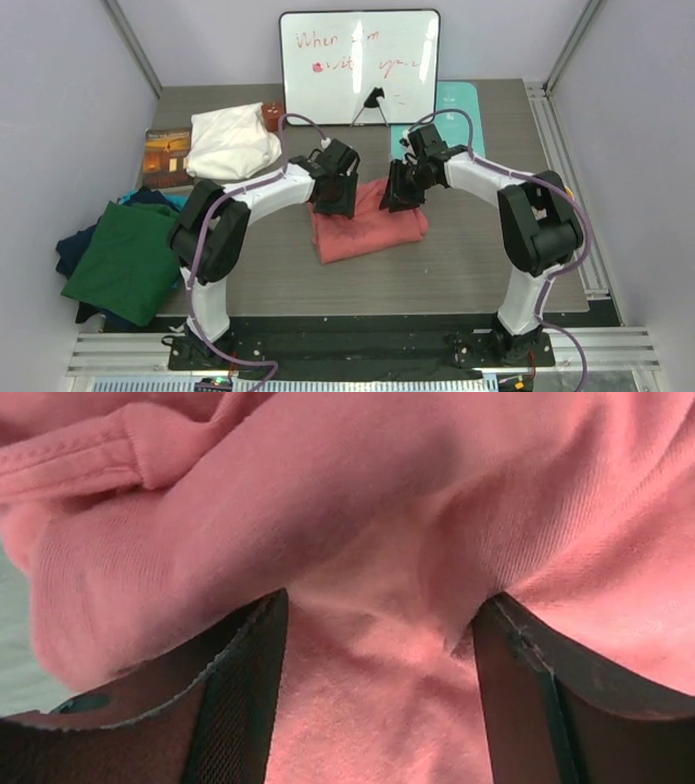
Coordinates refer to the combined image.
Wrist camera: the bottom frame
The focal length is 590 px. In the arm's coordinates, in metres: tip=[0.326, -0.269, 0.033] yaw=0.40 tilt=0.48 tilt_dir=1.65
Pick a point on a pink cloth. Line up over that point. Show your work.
Pink cloth: pixel (515, 413)
Going straight down, the gripper lands at: (384, 592)
Gap right in the picture ~ 0.023 m
Gap up in the picture ~ 0.050 m
Picture right, in the arm's axes = (cos(yaw), sin(yaw)) = (cos(0.40), sin(0.40)) = (0.921, 0.389)
Picture up, in the arm's axes = (-sin(yaw), cos(yaw)) = (-0.389, 0.921)
Move = gap right * picture right + gap up * picture up = 0.023 * (0.921, 0.389) + 0.050 * (-0.389, 0.921) = (0.002, 0.055) m
New position = tip + move = (0.326, -0.269) + (0.002, 0.055) = (0.328, -0.214) m
Length of the move = sqrt(0.002**2 + 0.055**2) = 0.055 m
Lined up before moving (within 0.02 m)? 0.055 >= 0.02, so no
